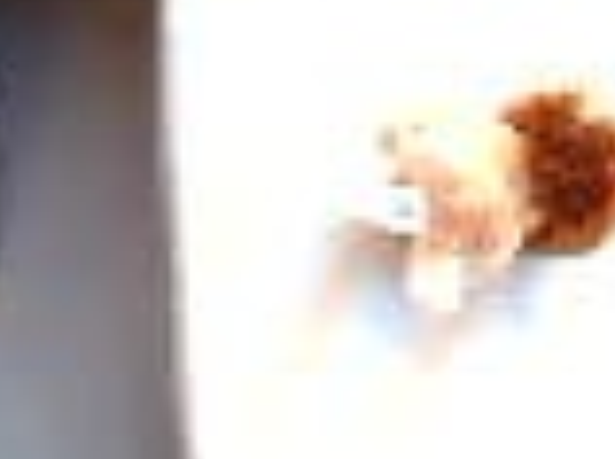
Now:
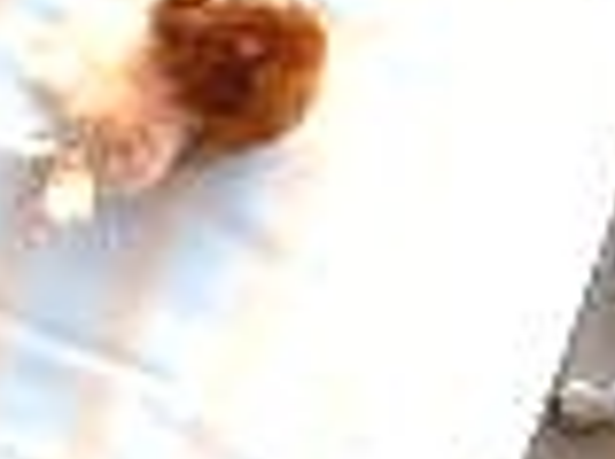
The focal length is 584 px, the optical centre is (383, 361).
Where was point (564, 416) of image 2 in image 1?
out of view
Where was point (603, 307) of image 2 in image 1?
out of view
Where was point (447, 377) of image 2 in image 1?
out of view
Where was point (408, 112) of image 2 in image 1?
out of view
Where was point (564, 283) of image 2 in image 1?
out of view
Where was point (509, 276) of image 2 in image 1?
out of view
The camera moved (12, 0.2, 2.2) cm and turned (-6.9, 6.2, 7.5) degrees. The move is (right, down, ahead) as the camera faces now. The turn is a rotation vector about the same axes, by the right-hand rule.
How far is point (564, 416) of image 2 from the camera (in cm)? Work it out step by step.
Same point in image 1: out of view, so can't triangulate
Estimated depth ~ 140.2 cm
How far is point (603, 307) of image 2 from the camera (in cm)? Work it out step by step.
Same point in image 1: out of view, so can't triangulate
Estimated depth ~ 141.3 cm
